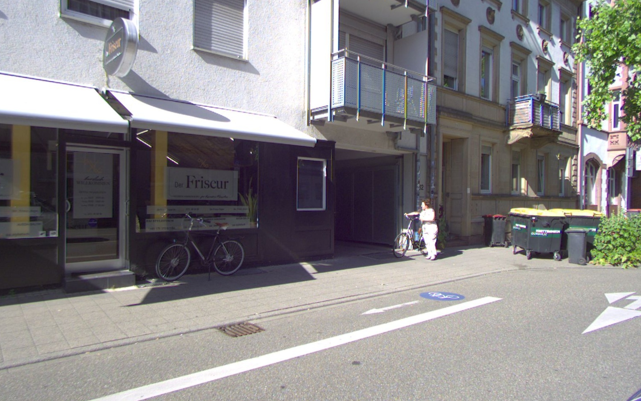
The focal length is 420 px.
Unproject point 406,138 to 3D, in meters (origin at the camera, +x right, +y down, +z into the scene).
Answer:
(2.46, -1.70, 12.28)

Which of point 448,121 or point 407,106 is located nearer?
point 407,106

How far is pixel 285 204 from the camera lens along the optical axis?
944 cm

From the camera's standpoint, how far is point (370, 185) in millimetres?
13660

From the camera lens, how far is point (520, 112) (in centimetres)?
1577

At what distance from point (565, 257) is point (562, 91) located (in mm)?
10387

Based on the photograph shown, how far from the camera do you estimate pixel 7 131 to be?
19.5ft

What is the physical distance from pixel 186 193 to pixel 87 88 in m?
2.41

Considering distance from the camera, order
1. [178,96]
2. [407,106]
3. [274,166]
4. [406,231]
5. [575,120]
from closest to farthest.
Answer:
1. [178,96]
2. [274,166]
3. [407,106]
4. [406,231]
5. [575,120]

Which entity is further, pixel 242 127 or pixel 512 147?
pixel 512 147

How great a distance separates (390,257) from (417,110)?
11.7ft

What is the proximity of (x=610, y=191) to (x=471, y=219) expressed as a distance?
14109mm

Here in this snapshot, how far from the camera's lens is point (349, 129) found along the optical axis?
10760 mm

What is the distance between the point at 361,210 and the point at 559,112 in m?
9.09

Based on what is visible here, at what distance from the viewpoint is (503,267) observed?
10.5 m

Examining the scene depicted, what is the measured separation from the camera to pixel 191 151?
1101 cm

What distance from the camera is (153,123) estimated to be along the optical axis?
5.96m

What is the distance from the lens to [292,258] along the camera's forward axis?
31.3 feet

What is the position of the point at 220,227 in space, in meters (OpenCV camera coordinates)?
(-1.88, 0.49, 7.87)

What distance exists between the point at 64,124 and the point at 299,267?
545cm

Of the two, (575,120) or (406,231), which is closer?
(406,231)

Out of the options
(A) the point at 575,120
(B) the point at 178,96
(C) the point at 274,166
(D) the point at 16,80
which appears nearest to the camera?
(D) the point at 16,80

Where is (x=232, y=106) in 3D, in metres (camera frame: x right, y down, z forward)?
(-1.76, -1.81, 8.34)
